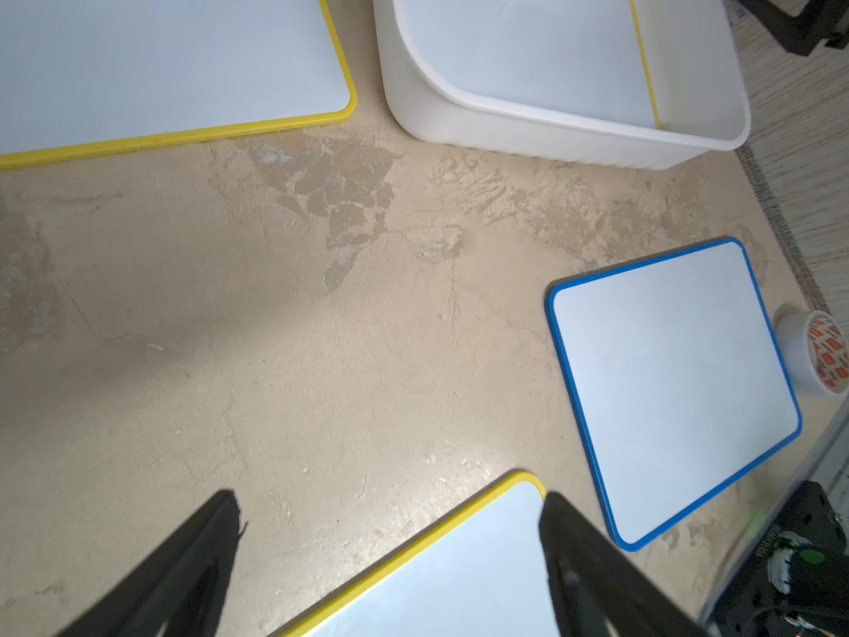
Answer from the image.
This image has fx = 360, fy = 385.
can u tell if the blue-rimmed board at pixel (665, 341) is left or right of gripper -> Going by the photo, right.
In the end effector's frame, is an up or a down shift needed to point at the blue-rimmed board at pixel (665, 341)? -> For pointing at the blue-rimmed board at pixel (665, 341), the required vertical shift in the gripper's own frame is down.
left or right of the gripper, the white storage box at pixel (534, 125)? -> Right.
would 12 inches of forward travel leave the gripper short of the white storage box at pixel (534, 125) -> no
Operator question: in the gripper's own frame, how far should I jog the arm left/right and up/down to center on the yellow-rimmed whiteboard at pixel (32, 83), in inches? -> Shift 8.2 inches to the left and 4.1 inches up.
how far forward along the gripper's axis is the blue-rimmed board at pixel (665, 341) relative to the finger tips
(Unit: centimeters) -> Something like 23.0 centimeters.
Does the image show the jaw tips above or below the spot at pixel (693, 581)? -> In the image, the jaw tips are above the spot at pixel (693, 581).
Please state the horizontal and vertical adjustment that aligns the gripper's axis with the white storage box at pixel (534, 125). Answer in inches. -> The sideways and vertical offset from the gripper's axis to the white storage box at pixel (534, 125) is 3.9 inches to the right and 3.3 inches up.
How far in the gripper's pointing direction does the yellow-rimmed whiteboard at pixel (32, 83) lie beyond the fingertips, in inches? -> Approx. 6.9 inches.
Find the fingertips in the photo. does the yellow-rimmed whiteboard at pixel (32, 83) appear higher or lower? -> The yellow-rimmed whiteboard at pixel (32, 83) is higher in the photo.
